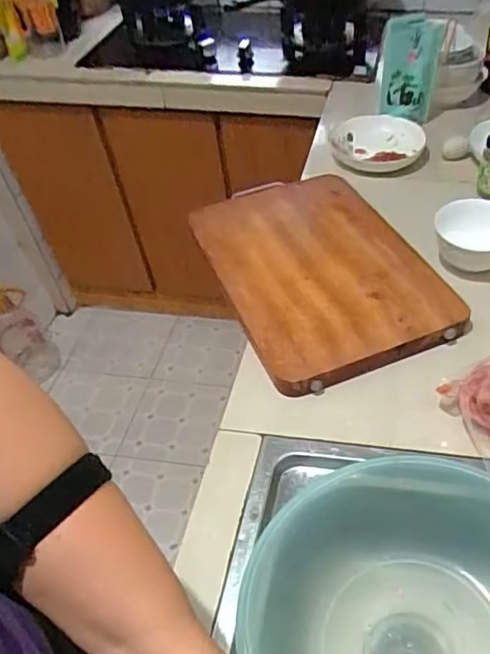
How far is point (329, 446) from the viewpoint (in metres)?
0.620

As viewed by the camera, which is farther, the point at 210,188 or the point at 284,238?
the point at 210,188

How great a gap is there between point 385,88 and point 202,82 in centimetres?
46.2

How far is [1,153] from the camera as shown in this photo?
160.9 centimetres

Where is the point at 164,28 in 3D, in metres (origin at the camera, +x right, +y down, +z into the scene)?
(-0.180, -0.708, 1.530)

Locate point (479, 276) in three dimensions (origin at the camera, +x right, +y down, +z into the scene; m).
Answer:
(0.350, -0.073, 0.803)

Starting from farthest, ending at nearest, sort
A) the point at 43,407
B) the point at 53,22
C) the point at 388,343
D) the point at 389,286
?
the point at 53,22, the point at 389,286, the point at 388,343, the point at 43,407

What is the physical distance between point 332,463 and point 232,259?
361 millimetres

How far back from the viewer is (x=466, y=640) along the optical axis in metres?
0.541

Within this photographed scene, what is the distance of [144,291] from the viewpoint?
6.138 ft

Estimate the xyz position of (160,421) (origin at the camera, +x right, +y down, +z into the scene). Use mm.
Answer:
(-233, 277, 1591)

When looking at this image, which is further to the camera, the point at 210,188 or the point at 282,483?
the point at 210,188

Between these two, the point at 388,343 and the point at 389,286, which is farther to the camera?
the point at 389,286

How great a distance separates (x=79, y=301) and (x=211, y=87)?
841mm

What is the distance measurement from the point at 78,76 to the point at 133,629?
1371 mm

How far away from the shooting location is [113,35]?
1.636m

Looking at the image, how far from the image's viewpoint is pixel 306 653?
1.841ft

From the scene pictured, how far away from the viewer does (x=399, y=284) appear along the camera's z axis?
2.532 feet

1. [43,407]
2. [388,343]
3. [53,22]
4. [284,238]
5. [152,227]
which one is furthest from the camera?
[152,227]

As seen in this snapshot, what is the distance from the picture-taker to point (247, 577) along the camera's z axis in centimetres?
52.8

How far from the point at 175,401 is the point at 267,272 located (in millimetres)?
909

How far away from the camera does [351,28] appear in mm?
1451

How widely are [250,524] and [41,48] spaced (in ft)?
4.284
